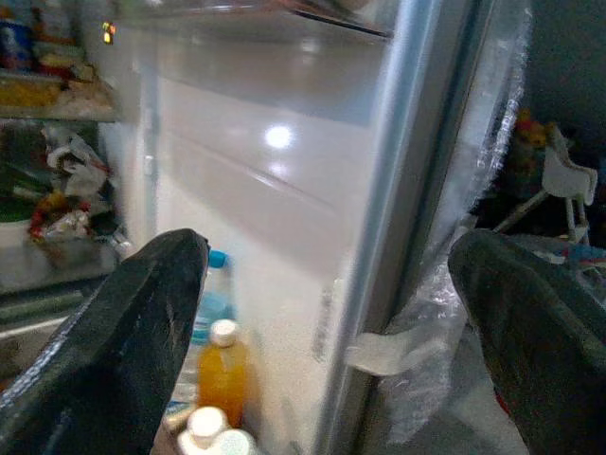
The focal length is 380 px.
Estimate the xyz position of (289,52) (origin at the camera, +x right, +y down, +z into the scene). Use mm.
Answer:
(-11, -153, 347)

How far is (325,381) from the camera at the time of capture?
1.202 ft

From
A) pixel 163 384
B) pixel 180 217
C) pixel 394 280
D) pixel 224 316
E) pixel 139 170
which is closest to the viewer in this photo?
pixel 163 384

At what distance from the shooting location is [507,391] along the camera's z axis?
77 millimetres

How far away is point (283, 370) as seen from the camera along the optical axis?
421 mm

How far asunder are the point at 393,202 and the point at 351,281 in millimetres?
75

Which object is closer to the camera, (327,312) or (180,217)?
(327,312)

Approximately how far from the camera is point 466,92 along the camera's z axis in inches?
9.78

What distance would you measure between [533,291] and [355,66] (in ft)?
0.85

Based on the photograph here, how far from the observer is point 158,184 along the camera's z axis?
651 mm

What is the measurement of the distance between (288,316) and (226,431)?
13.3 centimetres

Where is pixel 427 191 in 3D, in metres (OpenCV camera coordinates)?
(0.092, -0.022, 0.278)

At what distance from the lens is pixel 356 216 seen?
307mm

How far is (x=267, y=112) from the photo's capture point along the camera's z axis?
0.39 meters

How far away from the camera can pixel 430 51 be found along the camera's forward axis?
0.24 metres

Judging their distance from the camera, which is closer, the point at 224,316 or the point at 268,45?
the point at 268,45

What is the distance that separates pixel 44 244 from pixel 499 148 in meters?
0.84

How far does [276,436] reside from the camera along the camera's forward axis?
44.7 centimetres

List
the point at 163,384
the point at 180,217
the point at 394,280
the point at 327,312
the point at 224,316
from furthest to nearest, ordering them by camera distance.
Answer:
the point at 180,217 → the point at 224,316 → the point at 327,312 → the point at 394,280 → the point at 163,384

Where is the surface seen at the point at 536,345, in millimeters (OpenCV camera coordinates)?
(42, 22, 69)

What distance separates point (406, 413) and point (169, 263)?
0.33m

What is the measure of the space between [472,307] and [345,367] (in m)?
0.27

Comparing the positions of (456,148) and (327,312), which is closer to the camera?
(456,148)
